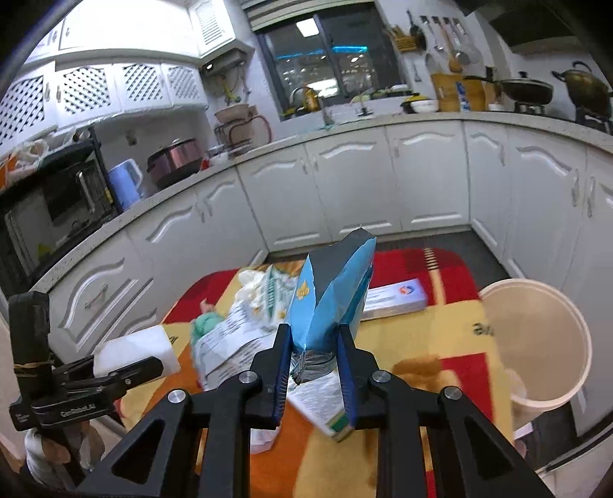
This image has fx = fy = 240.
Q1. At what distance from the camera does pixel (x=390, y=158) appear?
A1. 114.1 centimetres, roughly.

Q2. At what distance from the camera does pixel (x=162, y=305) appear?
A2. 75.9 centimetres, roughly.

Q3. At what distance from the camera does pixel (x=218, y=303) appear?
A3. 43.4 centimetres, roughly.

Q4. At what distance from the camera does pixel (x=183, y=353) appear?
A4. 33.9 centimetres, roughly.

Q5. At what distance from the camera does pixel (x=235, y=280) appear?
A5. 49.1 centimetres, roughly.

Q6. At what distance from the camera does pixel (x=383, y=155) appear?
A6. 114.0 centimetres, roughly.

